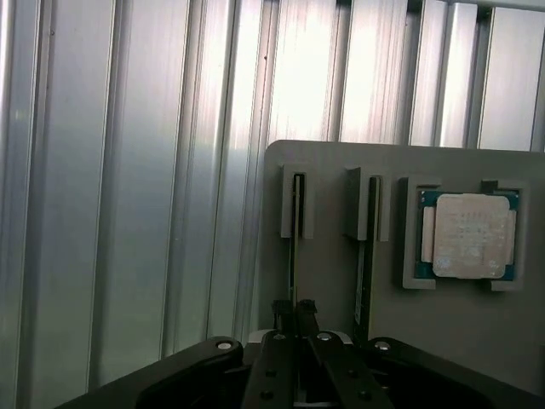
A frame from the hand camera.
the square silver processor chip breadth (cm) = 4.3
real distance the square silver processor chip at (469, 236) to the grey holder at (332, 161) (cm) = 8.0
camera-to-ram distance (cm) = 16.2
